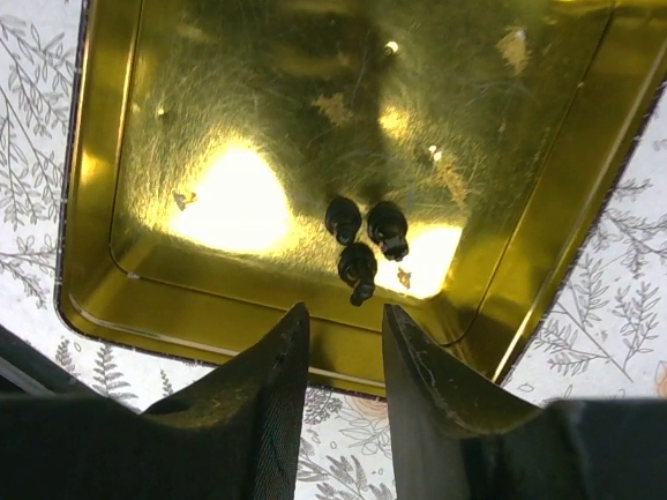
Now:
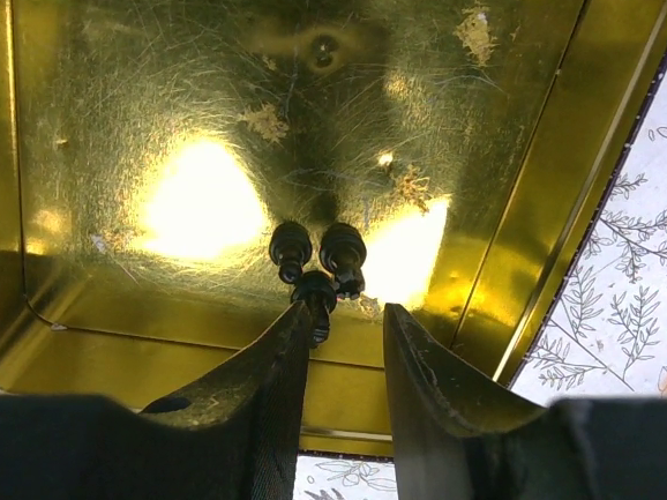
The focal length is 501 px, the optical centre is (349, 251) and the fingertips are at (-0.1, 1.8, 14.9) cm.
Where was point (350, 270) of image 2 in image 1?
[397, 236]
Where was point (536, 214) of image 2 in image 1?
[550, 209]
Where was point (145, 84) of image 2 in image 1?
[239, 69]
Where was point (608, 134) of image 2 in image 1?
[615, 144]
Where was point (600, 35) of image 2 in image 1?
[617, 55]
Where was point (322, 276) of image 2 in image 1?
[366, 247]
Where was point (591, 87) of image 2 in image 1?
[606, 99]
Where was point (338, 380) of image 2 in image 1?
[370, 343]
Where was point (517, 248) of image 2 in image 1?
[533, 239]
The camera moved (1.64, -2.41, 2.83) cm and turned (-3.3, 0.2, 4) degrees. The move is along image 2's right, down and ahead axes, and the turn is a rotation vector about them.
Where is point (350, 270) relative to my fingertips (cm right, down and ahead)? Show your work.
Same point in image 1: (397, 236)
Lens distortion: small
With the camera's turn undone = (397, 236) rotated by (3.3, -0.2, -4) degrees = (393, 204)
Shift in y = 204 - 270 = -66 px
Pixels from centre = 204 - 251 = -47 px
Depth = (focal length * move down - pixels from centre * move ahead) / shift = (501 * (-2.41) - (-47) * 2.83) / (-66) = (-1207.41 - (-133.01)) / (-66) = -1074.4 / (-66) = 16.3 cm
Right of the camera = (x - centre x) * depth / focal length = (350 - 349) * 16.3 / 501 = 0.0 cm
Down from the camera = (y - centre y) * depth / focal length = (270 - 251) * 16.3 / 501 = 0.6 cm
Offset = (right, down, depth) - fingertips = (0.0, 0.6, 16.3) - (-0.1, 1.8, 14.9) = (0.1, -1.2, 1.4) cm
Is that point where the fingertips would close? no
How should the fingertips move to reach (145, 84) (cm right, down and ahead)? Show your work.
Same point in image 1: (239, 69)
Lens distortion: small
With the camera's turn undone = (239, 69) rotated by (3.3, -0.2, -4) degrees = (221, 44)
Shift in x = 221 - 145 = 76 px
Pixels from centre = 221 - 349 = -128 px
Depth = (focal length * move right - pixels from centre * move ahead) / shift = (501 * 1.64 - (-128) * 2.83) / 76 = (821.64 - (-362.24)) / 76 = 1183.88 / 76 = 15.6 cm
Right of the camera = (x - centre x) * depth / focal length = (145 - 349) * 15.6 / 501 = -6.4 cm
Down from the camera = (y - centre y) * depth / focal length = (84 - 251) * 15.6 / 501 = -5.2 cm
Offset = (right, down, depth) - fingertips = (-6.4, -5.2, 15.6) - (-0.1, 1.8, 14.9) = (-6.3, -7.0, 0.7) cm
Is that point where the fingertips would close? no
